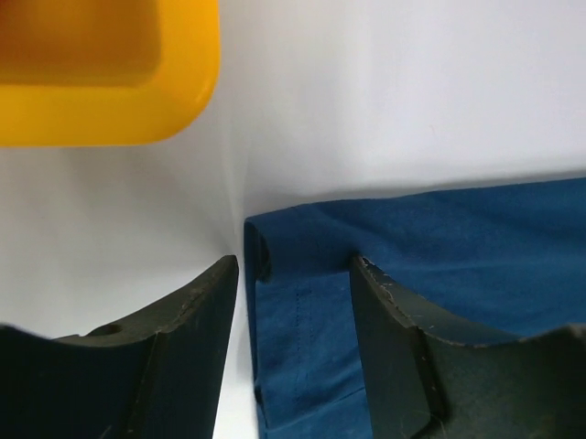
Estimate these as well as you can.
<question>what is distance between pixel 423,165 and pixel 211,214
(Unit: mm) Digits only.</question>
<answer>97</answer>
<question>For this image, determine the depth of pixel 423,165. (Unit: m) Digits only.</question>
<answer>0.162</answer>
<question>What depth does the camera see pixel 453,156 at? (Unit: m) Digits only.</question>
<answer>0.164</answer>
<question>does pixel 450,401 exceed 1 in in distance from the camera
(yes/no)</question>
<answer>yes</answer>
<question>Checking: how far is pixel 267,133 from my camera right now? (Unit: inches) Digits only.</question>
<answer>5.6</answer>
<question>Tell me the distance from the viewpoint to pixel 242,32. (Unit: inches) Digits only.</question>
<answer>5.0</answer>
